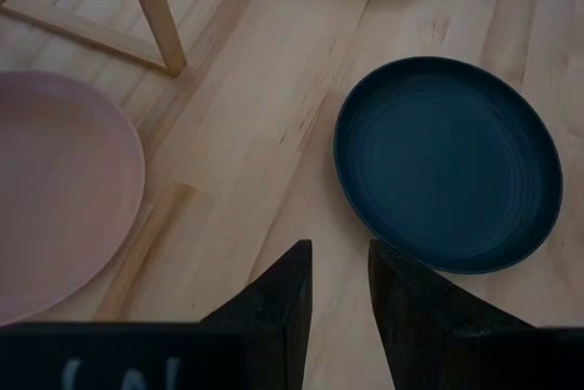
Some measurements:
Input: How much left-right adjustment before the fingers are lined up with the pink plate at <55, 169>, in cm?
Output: Roughly 21.8 cm to the left for the pink plate at <55, 169>.
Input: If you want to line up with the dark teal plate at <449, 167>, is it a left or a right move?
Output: Right, I think.
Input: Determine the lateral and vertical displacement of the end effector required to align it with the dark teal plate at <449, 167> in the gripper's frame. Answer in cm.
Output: The in-plane displacement from the gripper axis to the dark teal plate at <449, 167> amounts to 11.0 cm to the right and 2.5 cm down.
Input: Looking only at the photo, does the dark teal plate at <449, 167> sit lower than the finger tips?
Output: No.
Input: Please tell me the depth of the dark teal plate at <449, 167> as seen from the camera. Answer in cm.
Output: Depth: 31.2 cm.
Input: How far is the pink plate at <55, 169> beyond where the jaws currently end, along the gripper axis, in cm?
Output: 17.2 cm more.
